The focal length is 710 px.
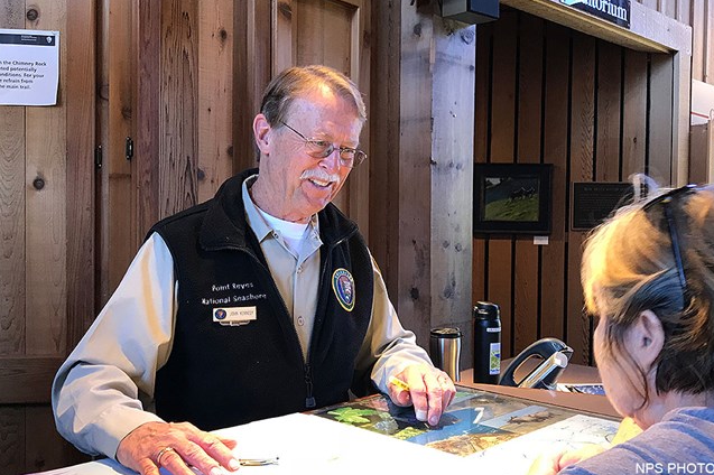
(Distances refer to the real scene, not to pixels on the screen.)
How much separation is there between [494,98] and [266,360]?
4.44m

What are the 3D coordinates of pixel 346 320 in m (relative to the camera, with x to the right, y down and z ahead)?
(-0.03, 0.24, 2.06)

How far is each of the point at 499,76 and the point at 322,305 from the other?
169 inches

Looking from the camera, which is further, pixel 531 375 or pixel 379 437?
pixel 531 375

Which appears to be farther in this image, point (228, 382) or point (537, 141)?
point (537, 141)

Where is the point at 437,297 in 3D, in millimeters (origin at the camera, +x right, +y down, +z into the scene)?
(373, 277, 3296)

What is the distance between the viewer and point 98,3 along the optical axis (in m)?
2.40

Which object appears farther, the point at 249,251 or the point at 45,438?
the point at 45,438

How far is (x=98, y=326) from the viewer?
172cm

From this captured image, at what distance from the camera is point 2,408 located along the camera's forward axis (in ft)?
7.70

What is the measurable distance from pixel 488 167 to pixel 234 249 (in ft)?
13.7

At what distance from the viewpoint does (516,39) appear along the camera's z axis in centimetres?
578

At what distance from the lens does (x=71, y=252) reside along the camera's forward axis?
2387mm

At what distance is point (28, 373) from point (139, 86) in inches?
40.0

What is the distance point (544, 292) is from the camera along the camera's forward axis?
18.8 feet

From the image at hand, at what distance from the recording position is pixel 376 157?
10.7ft

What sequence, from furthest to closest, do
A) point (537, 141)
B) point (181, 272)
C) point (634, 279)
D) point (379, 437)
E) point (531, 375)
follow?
point (537, 141), point (531, 375), point (181, 272), point (379, 437), point (634, 279)

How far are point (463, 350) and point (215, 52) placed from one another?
1.89 meters

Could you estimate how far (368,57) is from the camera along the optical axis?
3178 millimetres

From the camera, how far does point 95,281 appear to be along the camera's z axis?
241 cm

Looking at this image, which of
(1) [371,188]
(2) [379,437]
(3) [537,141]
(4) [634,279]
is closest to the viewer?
(4) [634,279]

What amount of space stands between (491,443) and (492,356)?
0.92 meters

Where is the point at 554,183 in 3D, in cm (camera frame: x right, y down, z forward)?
(159, -44, 574)
